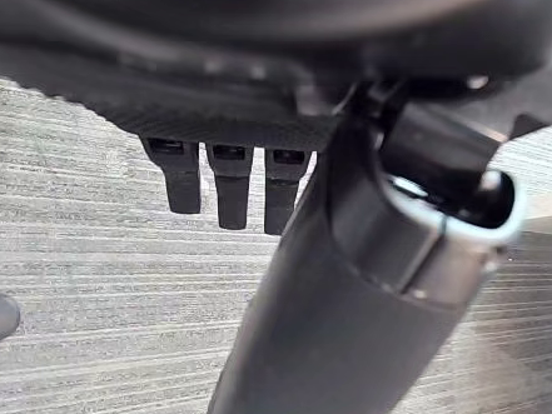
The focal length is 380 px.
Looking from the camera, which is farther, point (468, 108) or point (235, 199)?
point (235, 199)

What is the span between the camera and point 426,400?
769 millimetres

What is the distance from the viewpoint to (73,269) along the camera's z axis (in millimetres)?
548

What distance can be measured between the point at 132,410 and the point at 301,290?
1.978ft

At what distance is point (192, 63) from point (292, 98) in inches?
0.58

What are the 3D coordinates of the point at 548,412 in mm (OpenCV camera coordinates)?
(734, 551, 941)

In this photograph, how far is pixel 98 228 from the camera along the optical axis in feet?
1.865

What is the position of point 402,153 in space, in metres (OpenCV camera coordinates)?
(0.019, -0.008, 0.057)

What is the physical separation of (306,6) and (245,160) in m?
0.095

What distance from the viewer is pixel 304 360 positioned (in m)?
0.062

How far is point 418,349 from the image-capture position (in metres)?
0.058

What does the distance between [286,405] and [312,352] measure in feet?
0.046

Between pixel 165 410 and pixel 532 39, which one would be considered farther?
pixel 165 410

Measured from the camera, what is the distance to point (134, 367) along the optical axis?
555 mm

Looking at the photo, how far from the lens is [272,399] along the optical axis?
6.7 centimetres

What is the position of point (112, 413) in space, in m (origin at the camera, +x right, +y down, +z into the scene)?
(-0.236, 0.297, 0.534)

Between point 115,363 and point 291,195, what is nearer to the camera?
point 291,195

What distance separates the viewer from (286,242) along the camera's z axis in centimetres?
6.5

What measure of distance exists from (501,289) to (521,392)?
0.269m

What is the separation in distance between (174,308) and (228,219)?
16.96 inches

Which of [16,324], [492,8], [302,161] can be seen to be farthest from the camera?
[16,324]

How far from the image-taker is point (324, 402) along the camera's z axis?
6.4cm

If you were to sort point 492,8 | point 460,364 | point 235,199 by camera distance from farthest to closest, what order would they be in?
point 460,364
point 235,199
point 492,8
